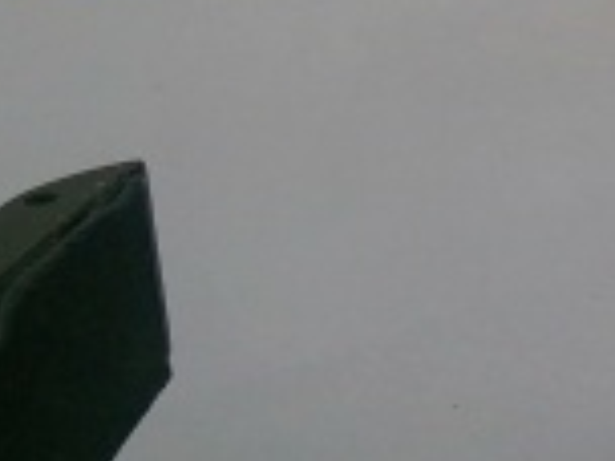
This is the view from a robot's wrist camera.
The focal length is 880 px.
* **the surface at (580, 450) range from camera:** 6.5 in
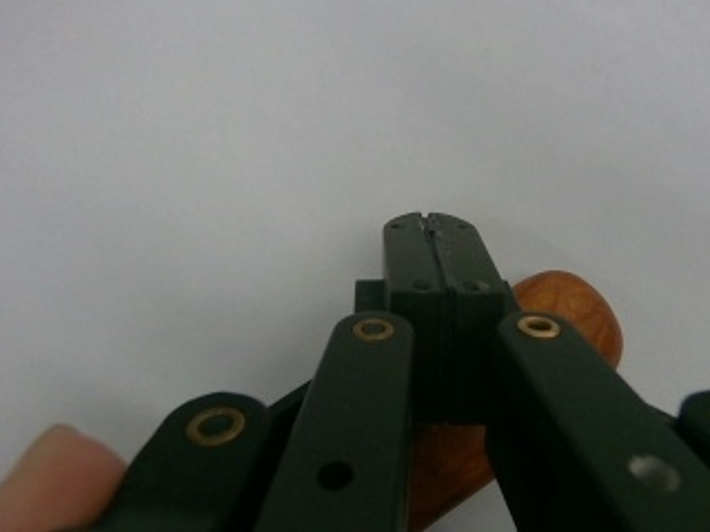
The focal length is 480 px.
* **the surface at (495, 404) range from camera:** 3.1 in
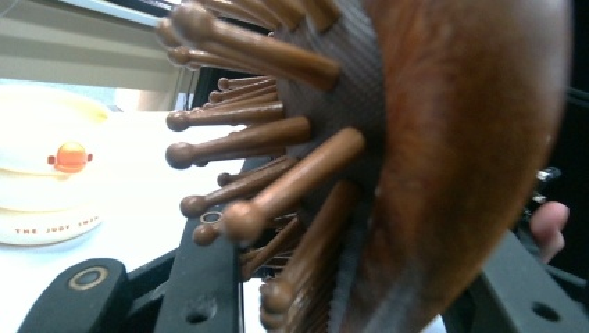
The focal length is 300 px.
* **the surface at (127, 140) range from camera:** 16.9 in
